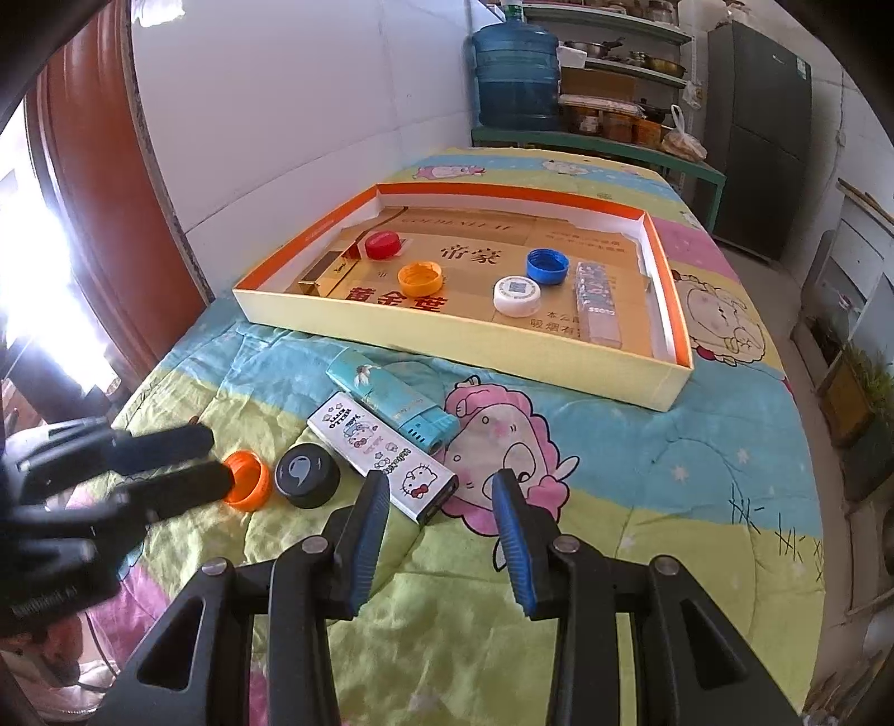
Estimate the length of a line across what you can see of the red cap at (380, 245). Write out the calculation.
Physical span: about 2.9 cm
Edges: (365, 248), (400, 242)
Apparent span = sqrt((400 - 365)^2 + (248 - 242)^2) = 36 px
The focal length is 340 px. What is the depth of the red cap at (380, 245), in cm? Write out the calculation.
Depth = focal length * physical span / apparent span = 340 * 2.9 / 36 = 27.4 cm
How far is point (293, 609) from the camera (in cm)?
5.4
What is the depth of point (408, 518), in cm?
13.5
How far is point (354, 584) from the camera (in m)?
0.07
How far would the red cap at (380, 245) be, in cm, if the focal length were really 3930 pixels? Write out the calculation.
Depth = focal length * physical span / apparent span = 3930 * 2.9 / 36 = 316.6 cm
